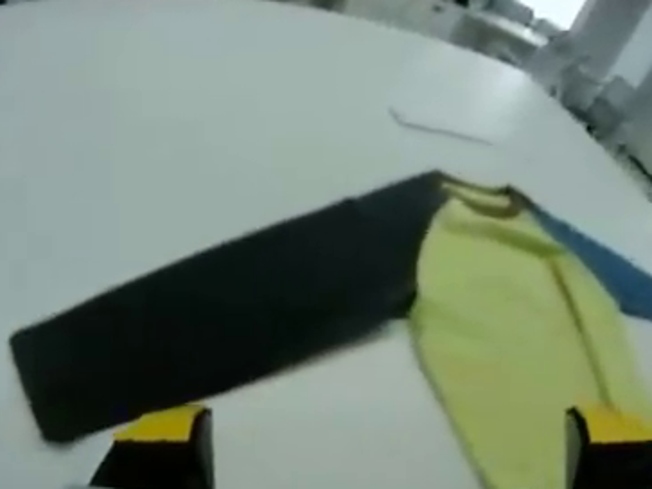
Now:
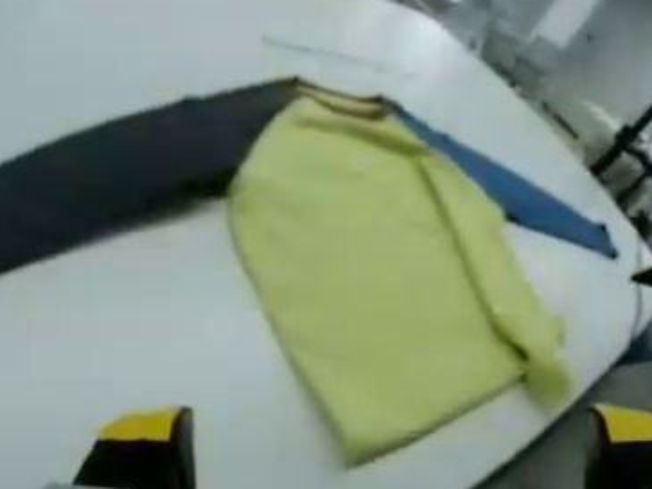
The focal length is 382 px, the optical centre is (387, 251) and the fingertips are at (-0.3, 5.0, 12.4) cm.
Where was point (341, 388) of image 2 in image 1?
[510, 481]
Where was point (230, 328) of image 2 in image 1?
[425, 443]
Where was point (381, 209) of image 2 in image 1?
[528, 317]
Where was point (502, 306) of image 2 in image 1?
[621, 403]
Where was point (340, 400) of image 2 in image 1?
out of view
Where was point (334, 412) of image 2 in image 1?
out of view
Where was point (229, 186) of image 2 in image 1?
[408, 305]
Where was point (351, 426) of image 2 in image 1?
out of view
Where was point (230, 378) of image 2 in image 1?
[426, 484]
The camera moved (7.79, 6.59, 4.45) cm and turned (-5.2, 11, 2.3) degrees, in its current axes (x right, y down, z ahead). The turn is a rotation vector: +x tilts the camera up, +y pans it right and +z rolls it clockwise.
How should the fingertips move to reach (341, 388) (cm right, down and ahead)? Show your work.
Same point in image 1: (510, 481)
Lens distortion: too large to triangulate
Depth by eye: about 21.2 cm
Right of the camera: about -2.7 cm
Down from the camera: about 8.0 cm
Offset = (right, down, depth) - fingertips = (-2.7, 8.0, 21.2) - (-0.3, 5.0, 12.4) = (-2.4, 3.0, 8.8) cm
Between the fingers? no
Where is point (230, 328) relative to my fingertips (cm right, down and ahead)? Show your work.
Same point in image 1: (425, 443)
Lens distortion: too large to triangulate
Depth by eye: about 20.9 cm
Right of the camera: about -9.3 cm
Down from the camera: about 4.5 cm
Offset = (right, down, depth) - fingertips = (-9.3, 4.5, 20.9) - (-0.3, 5.0, 12.4) = (-9.0, -0.5, 8.5) cm
Between the fingers? no
